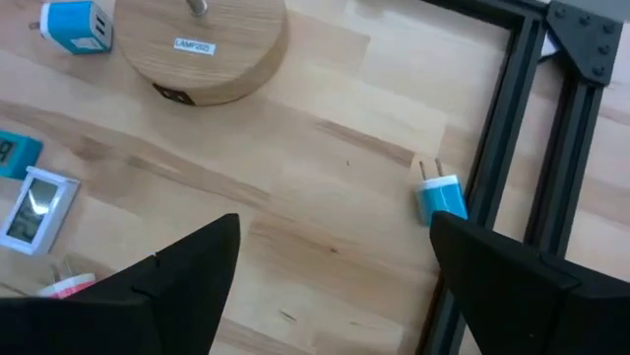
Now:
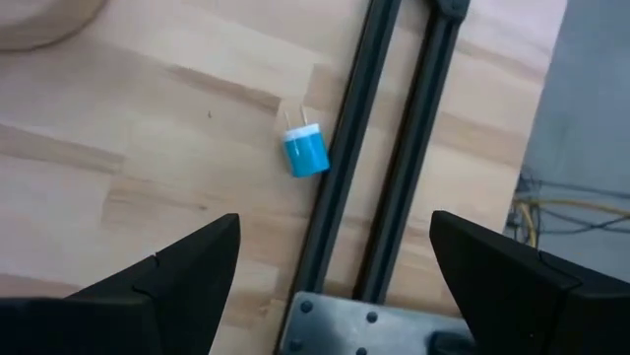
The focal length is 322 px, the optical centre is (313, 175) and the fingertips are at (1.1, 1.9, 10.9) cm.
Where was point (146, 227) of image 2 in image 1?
[278, 262]
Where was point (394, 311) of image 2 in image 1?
out of view
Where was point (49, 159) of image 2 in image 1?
[210, 190]
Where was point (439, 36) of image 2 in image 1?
[580, 100]
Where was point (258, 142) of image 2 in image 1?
[391, 191]
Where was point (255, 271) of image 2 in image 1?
[377, 327]
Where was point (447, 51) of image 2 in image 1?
[591, 114]
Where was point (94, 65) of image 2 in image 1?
[260, 118]
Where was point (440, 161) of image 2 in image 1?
[590, 229]
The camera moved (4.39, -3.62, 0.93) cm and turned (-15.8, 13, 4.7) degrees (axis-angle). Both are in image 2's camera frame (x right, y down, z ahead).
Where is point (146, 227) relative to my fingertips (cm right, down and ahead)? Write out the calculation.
In image 1: (278, 262)
Lens distortion: small
Corrected for the turn = (278, 262) rotated by (15.8, -13, -4.7) degrees = (207, 179)
Disparity in x = 207 - 146 = 61 px
Pixels from centre = 207 - 313 = -106 px
Depth = (focal length · move right - pixels from centre · move ahead) / disparity = (322 · 4.39 - (-106) · 0.93) / 61 = (1413.58 - (-98.58)) / 61 = 1512.16 / 61 = 24.8 cm
Right of the camera = (x - centre x) · depth / focal length = (146 - 313) · 24.8 / 322 = -12.9 cm
Down from the camera = (y - centre y) · depth / focal length = (227 - 175) · 24.8 / 322 = 4.0 cm
Offset = (right, down, depth) - fingertips = (-12.9, 4.0, 24.8) - (1.1, 1.9, 10.9) = (-14.0, 2.1, 13.9) cm
If I closed now, would that point be between the fingertips? no
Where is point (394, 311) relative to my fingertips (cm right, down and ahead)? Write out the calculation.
In image 1: out of view, so can't triangulate
Depth by eye ≈ 26.2 cm
Right of the camera = (x - centre x) · depth / focal length = (394 - 313) · 26.2 / 322 = 6.6 cm
Down from the camera = (y - centre y) · depth / focal length = (311 - 175) · 26.2 / 322 = 11.1 cm
Offset = (right, down, depth) - fingertips = (6.6, 11.1, 26.2) - (1.1, 1.9, 10.9) = (5.5, 9.2, 15.3) cm
If I closed now, would that point be between the fingertips? no
